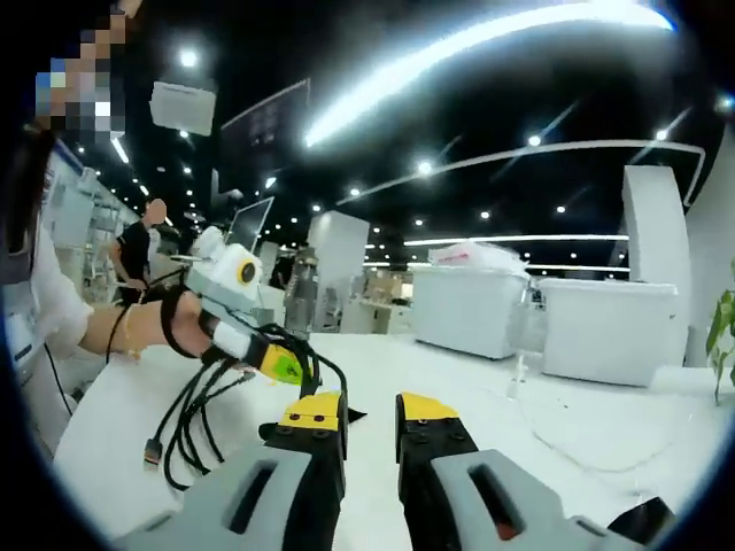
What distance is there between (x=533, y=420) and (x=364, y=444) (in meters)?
0.242

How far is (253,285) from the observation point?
0.814 ft

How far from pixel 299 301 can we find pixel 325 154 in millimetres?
3638

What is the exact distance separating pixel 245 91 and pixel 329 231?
370.8cm

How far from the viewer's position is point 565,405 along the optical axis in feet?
0.909

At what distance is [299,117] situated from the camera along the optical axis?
2.232 feet

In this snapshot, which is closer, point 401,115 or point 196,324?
point 196,324

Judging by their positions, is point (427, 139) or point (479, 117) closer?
point (479, 117)

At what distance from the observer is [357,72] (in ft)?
5.573

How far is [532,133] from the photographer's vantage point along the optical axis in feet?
6.725

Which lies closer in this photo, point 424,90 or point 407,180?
point 424,90

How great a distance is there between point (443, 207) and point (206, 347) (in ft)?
15.730

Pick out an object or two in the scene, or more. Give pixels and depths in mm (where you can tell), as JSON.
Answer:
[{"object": "white desktop", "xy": [459, 373], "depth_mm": 498}, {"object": "small connector", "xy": [151, 455]}, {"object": "black data cable", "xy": [201, 402]}]

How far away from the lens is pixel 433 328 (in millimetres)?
820

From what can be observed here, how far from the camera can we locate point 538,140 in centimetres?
189.3

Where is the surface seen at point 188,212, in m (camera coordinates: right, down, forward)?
(-4.784, -1.590, 4.598)

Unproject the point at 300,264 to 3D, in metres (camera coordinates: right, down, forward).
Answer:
(-0.190, -0.028, 0.568)

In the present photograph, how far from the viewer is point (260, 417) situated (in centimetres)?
20.9
